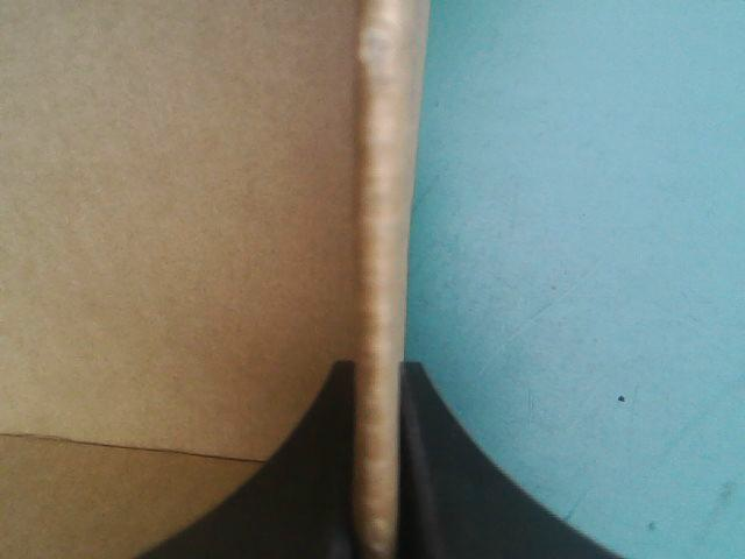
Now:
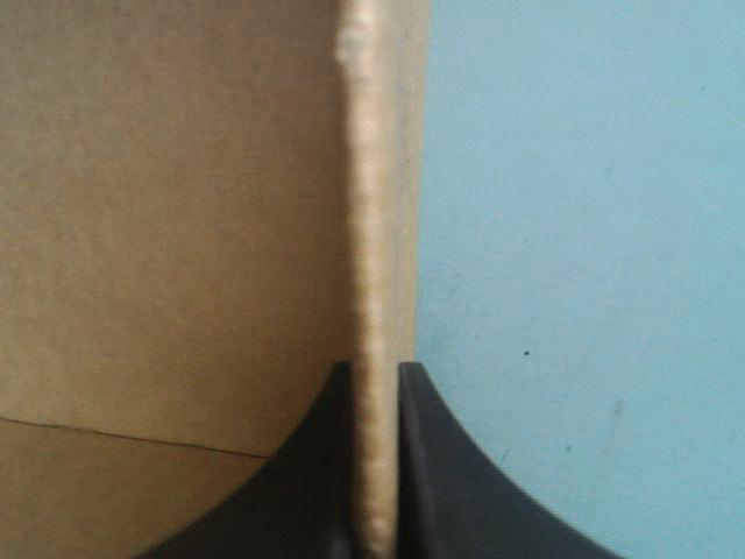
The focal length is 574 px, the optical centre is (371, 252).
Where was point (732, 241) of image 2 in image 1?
out of view
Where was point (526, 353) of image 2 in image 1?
[621, 398]
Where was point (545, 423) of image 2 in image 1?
[628, 488]
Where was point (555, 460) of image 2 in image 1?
[632, 536]
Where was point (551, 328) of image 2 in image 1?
[659, 375]
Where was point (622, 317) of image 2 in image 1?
out of view
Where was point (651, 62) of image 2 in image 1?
out of view
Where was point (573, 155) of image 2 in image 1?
[732, 162]
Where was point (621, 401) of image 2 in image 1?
[732, 482]
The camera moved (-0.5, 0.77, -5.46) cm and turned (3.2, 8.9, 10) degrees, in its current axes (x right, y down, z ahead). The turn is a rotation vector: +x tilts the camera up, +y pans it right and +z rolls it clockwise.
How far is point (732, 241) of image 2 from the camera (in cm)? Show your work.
In image 1: out of view, so can't triangulate
Estimated depth ≈ 36.6 cm
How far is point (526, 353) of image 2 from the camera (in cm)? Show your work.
In image 1: (621, 398)
Lens distortion: small
Without the rotation = (621, 398) rotated by (-3.2, -8.9, -10) degrees = (547, 387)
Disparity in y = 387 − 353 = 34 px
Pixels from centre = 387 − 252 = 135 px
Depth = (focal length × move down − pixels from centre × move ahead) / disparity = (574 × 0.77 − 135 × (-5.46)) / 34 = (441.98 − (-737.1)) / 34 = 1179.08 / 34 = 34.7 cm
